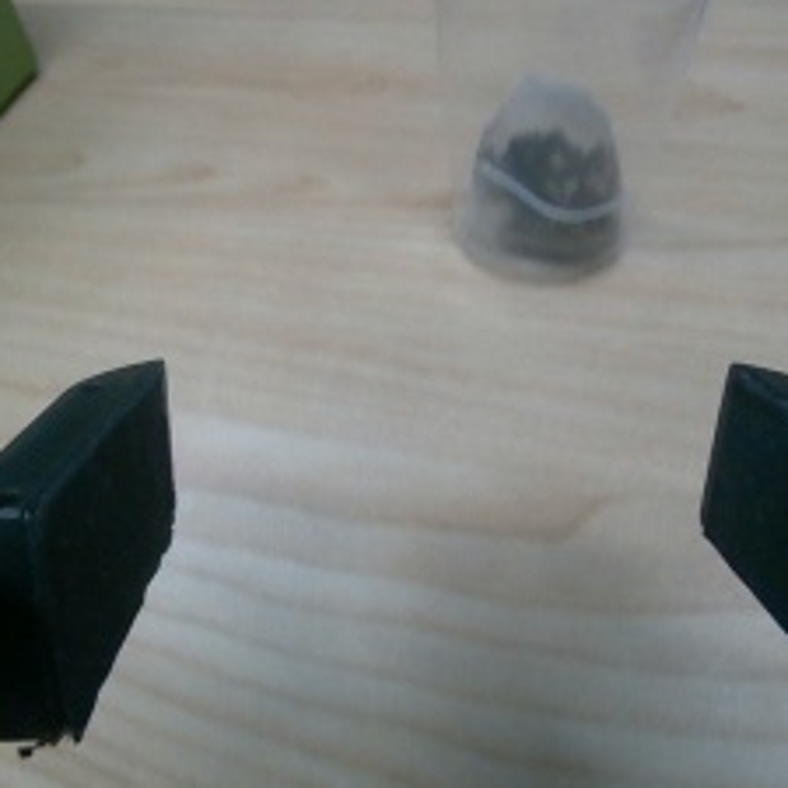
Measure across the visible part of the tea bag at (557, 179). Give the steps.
Real span ≈ 3.4 cm
Opposite edges: (474, 165), (619, 190)
Span in the image = √((619 − 474)² + (190 − 165)²) = 147 px
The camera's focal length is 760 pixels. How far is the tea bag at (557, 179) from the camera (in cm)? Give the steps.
Depth = focal length × real span / span in the image = 760 × 3.4 / 147 = 17.6 cm
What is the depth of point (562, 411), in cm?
17.8
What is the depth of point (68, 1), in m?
0.349
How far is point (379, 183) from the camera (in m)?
0.239
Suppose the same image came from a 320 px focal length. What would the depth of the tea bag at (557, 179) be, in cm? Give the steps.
Depth = focal length × real span / span in the image = 320 × 3.4 / 147 = 7.4 cm
